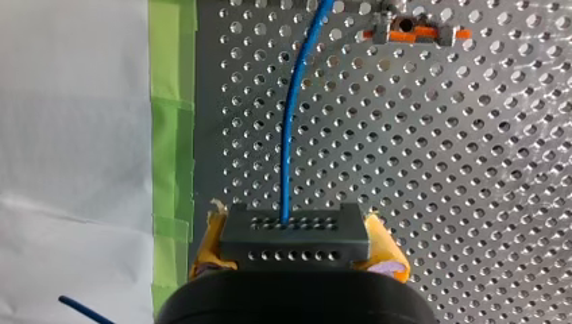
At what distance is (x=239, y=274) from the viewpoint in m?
0.083

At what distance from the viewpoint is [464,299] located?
399 millimetres

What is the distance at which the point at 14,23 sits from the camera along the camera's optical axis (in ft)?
1.209

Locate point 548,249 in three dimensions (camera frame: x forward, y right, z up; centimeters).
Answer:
(36.2, 23.2, -6.7)

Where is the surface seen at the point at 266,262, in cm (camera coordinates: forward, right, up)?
(11.3, -0.6, -2.5)

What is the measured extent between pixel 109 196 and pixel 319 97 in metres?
0.245

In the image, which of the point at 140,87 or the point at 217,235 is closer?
the point at 217,235

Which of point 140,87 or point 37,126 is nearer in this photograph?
point 140,87

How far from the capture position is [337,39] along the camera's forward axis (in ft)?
1.047

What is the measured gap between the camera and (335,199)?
0.378 m

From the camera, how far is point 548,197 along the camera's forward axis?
1.125 ft

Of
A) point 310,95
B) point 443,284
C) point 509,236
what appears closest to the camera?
point 310,95

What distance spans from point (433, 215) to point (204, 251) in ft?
0.969

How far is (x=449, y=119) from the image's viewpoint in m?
0.334

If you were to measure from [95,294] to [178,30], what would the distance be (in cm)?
33.8

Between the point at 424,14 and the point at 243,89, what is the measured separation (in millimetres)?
154

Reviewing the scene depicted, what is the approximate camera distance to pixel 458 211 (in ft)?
1.197

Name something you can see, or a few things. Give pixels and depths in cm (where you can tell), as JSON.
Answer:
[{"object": "blue cable", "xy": [286, 135]}, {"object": "orange clip", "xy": [412, 31]}, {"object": "dark connector", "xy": [294, 228], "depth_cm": 11.8}]
